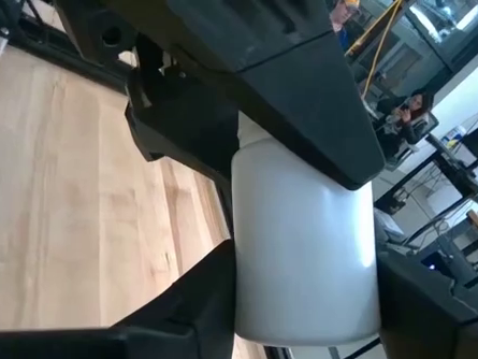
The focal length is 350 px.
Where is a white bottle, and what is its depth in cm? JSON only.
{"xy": [303, 219], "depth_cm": 8.3}
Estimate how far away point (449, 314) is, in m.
0.06
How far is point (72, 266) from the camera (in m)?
0.32
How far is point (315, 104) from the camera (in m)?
0.07
